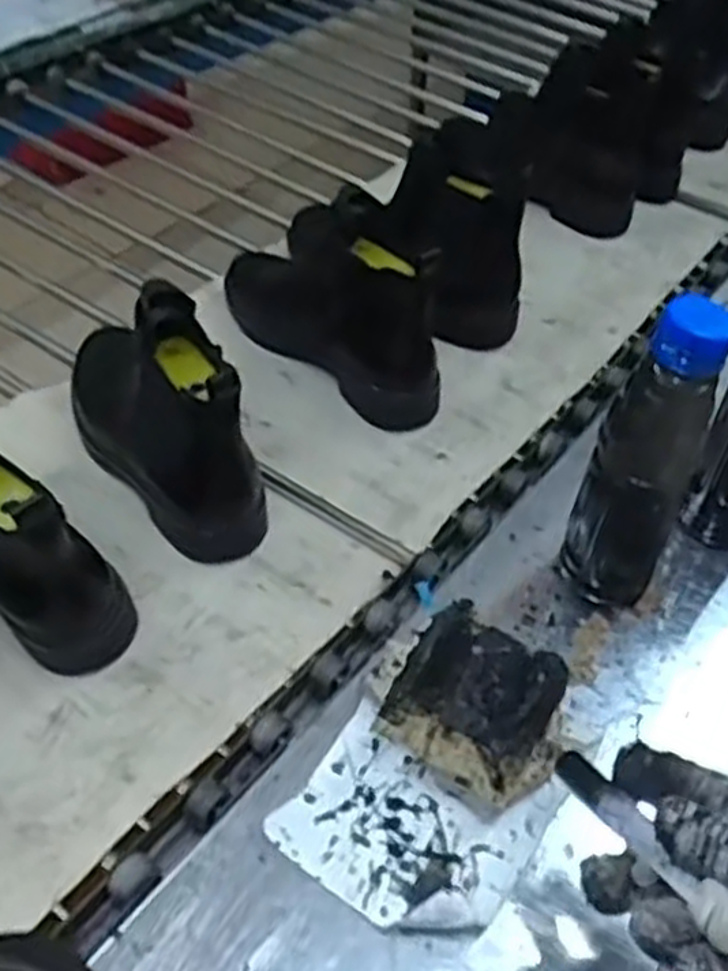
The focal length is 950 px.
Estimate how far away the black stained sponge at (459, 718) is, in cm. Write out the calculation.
Edge pixels: (386, 660), (543, 784)
Real size ≈ 11.2 cm
Size in the image = √((543 - 386)² + (784 - 660)²) = 200 px
Distance = focal length · real size / size in the image = 950 · 11.2 / 200 = 53.2 cm
